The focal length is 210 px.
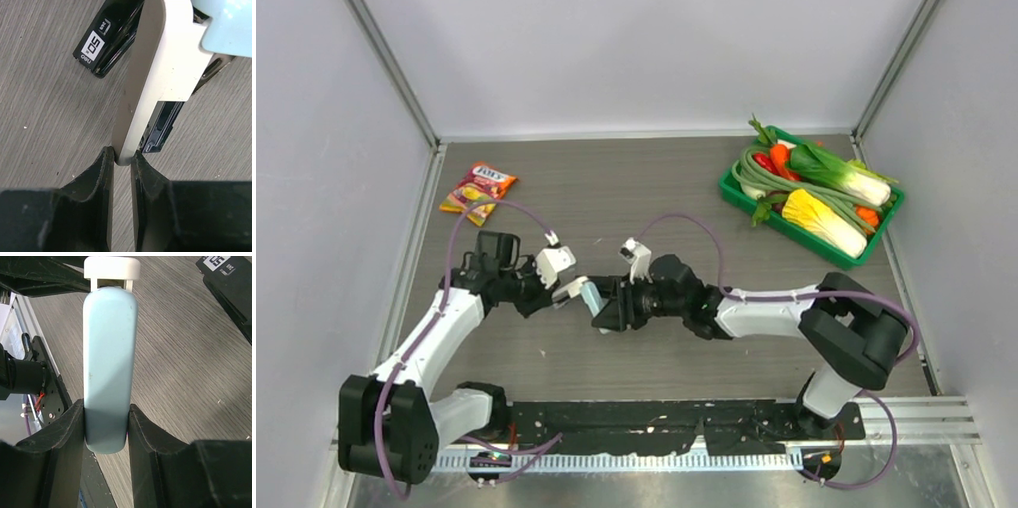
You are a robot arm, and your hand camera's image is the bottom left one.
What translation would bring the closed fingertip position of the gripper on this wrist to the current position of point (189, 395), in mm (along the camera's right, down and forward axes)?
(75, -6, 53)

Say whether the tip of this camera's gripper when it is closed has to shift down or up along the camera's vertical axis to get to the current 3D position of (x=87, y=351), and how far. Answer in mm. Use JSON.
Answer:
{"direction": "up", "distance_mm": 34}

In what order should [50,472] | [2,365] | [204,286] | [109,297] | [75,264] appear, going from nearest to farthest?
[50,472] < [109,297] < [75,264] < [204,286] < [2,365]

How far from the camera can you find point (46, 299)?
42.2cm

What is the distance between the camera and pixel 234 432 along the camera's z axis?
17.4 centimetres

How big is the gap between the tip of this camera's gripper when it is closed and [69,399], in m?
0.200

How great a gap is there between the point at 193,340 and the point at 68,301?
0.252 metres

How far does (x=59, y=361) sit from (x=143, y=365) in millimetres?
189

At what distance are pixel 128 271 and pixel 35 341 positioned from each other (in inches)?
14.63

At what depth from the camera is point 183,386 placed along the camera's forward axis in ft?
0.677

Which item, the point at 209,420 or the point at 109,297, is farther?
the point at 209,420

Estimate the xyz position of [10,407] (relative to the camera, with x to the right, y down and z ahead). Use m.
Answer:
(-0.299, 0.066, 0.507)

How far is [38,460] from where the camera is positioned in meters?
0.050

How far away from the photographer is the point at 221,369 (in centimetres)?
18.4

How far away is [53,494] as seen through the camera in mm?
68

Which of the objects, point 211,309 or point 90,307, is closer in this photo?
point 90,307

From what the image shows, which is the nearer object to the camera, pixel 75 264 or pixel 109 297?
pixel 109 297

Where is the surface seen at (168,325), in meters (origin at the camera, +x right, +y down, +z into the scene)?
(0.045, -0.060, 0.223)

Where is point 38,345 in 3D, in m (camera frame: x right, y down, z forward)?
(-0.181, -0.076, 0.411)

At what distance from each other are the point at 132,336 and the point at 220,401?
0.117m

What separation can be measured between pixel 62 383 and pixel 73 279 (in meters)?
0.220

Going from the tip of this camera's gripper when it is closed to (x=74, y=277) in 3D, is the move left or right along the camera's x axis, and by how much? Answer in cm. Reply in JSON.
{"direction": "left", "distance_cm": 2.6}

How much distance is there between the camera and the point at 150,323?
238 mm

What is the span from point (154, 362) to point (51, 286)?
0.128 meters

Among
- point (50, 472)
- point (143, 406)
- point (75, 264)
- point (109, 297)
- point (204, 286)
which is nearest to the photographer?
point (50, 472)

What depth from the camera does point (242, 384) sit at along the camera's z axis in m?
0.173

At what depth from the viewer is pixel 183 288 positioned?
0.215m
